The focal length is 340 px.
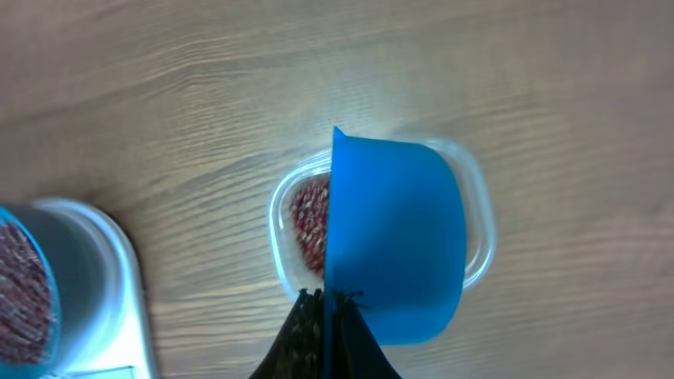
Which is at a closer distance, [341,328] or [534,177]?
[341,328]

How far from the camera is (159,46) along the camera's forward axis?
0.340 metres

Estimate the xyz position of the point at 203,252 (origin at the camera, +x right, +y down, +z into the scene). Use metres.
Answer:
(-0.126, 0.063, 0.330)

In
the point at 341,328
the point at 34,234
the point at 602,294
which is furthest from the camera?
the point at 602,294

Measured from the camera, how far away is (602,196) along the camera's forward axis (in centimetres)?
30.4

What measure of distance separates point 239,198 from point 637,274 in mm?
367

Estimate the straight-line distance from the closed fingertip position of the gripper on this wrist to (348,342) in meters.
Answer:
0.030

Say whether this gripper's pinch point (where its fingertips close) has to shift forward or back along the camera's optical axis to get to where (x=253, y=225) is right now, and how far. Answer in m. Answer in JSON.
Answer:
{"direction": "forward", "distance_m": 0.233}

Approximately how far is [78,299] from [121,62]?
230 millimetres

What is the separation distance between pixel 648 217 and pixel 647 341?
0.358ft

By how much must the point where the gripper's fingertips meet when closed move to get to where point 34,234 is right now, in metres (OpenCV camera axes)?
(-0.208, -0.002, 0.140)

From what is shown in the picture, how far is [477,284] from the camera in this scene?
311 millimetres

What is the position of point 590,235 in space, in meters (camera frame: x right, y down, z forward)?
(0.230, 0.043, 0.304)

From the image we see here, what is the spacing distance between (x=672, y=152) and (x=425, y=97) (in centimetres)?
22.1

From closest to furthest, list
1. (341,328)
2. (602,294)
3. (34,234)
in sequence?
(341,328)
(34,234)
(602,294)

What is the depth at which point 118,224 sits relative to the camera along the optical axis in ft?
1.106

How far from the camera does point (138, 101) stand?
1.114 feet

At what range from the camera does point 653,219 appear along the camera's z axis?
0.985 ft

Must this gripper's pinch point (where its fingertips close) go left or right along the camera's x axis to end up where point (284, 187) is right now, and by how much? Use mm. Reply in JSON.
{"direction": "left", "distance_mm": 36}

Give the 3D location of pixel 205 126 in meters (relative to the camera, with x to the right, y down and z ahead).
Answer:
(-0.125, -0.059, 0.334)

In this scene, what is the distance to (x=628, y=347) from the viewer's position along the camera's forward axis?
0.299 m

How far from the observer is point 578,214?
0.305 m

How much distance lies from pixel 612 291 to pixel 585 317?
0.034 metres

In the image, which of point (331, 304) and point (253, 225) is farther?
point (253, 225)

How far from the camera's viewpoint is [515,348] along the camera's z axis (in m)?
0.307

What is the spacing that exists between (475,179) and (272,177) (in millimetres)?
181
